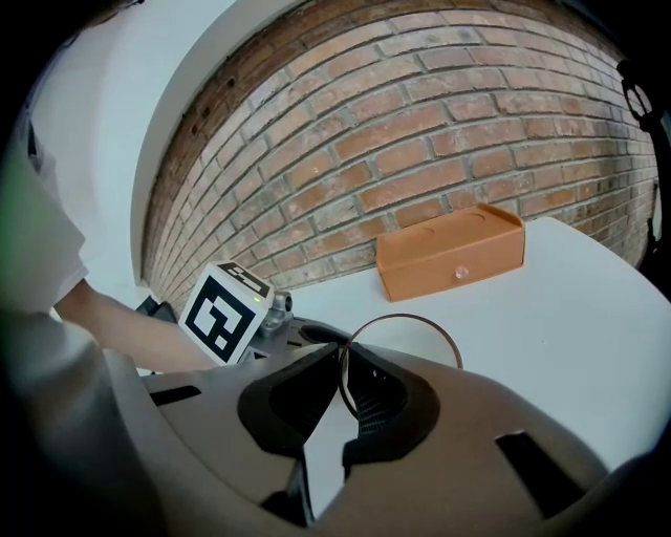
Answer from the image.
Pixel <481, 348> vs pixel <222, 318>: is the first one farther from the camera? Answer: yes
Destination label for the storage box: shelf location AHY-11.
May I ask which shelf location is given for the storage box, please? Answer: Shelf location AHY-11.
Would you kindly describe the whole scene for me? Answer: This is a wide-angle view over a gripper with black fingers, facing a white tabletop in front of a curved-looking brick wall. An orange-brown box with a small clear knob sits on the table. On the left, a person's arm is visible near another device carrying a black-and-white marker.
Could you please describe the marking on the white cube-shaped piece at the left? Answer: It has a blocky black-and-white square pattern, like a visual tracking marker.
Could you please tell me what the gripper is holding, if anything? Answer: The gripper's black fingers appear to be holding a thin, brownish ring or hoop.
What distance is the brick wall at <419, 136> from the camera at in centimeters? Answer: 23.6
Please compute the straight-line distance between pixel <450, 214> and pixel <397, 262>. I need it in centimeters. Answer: 18.5
